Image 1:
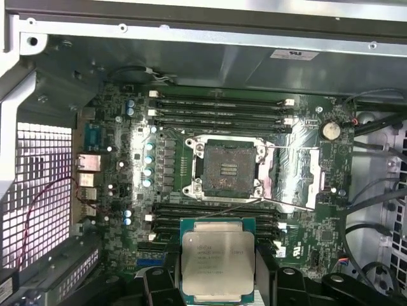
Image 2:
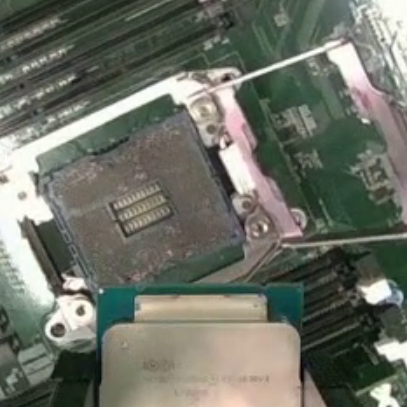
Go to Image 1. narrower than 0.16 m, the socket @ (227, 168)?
Yep.

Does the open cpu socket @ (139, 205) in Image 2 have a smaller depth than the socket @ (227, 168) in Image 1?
Yep.

